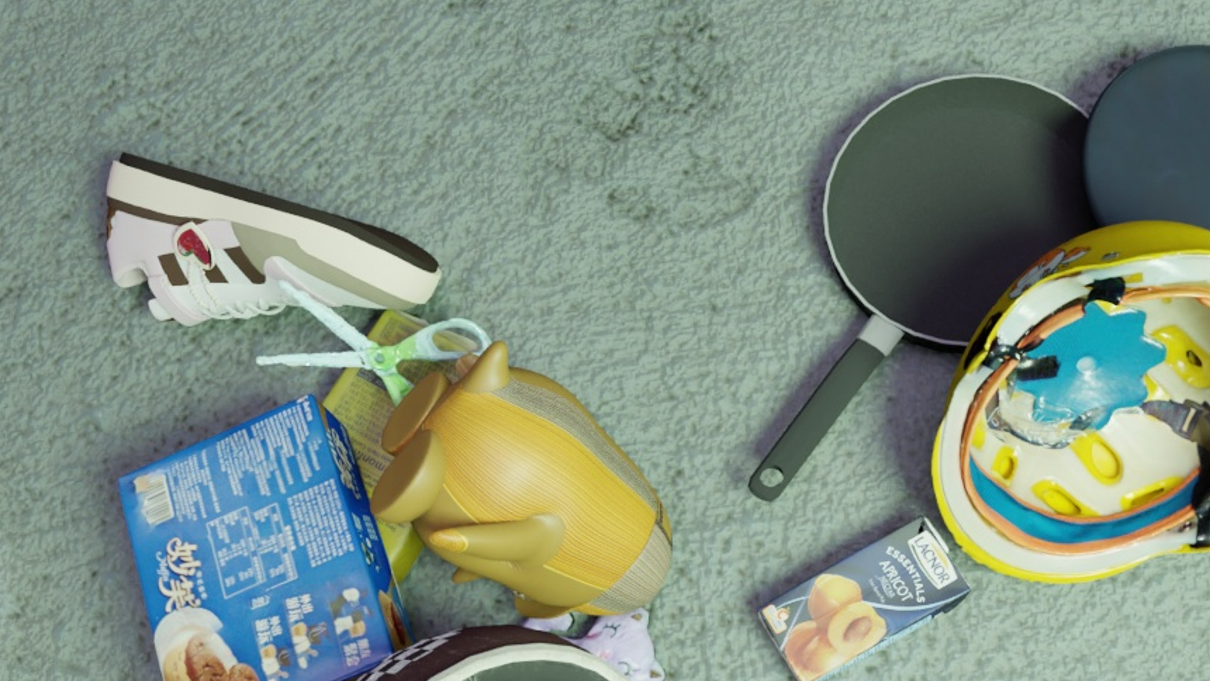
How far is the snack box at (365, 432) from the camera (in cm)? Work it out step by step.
Opposite edges: (458, 335), (396, 582)
True size: about 19.0 cm
Apparent size = sqrt((458 - 396)^2 + (582 - 335)^2) = 255 px
Focal length: about 1290 px
Distance = focal length * true size / apparent size = 1290 * 19.0 / 255 = 96.1 cm
